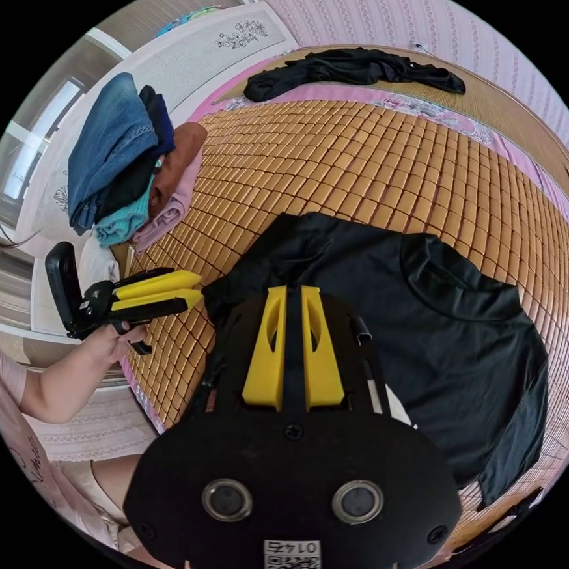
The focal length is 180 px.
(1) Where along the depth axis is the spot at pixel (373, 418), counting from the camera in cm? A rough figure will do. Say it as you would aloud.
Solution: Four centimetres
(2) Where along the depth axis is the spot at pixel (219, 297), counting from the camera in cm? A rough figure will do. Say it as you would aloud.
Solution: Twenty-five centimetres
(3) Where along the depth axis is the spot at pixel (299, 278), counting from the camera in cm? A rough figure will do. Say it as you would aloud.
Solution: Twenty-three centimetres
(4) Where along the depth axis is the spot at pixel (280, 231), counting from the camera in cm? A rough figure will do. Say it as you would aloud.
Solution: Twenty-six centimetres
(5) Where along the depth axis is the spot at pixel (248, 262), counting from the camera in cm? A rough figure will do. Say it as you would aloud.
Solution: Twenty-five centimetres
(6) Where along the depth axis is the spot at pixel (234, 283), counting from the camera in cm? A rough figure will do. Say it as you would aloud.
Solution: Twenty-five centimetres
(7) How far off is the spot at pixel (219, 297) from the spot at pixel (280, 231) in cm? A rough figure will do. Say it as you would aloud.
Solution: Thirteen centimetres
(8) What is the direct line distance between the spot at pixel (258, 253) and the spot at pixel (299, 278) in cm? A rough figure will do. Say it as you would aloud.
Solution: Seven centimetres
